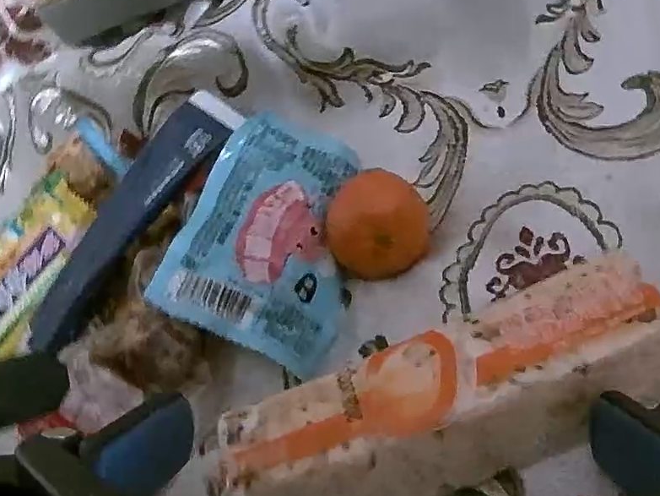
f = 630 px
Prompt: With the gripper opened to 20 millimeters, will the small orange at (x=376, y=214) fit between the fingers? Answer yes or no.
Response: No.

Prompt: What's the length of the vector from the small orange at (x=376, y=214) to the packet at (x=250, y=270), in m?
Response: About 0.047 meters.

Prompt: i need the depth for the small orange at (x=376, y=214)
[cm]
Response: About 21.5 centimeters.

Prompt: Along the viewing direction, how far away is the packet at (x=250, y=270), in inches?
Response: About 8.2 inches.

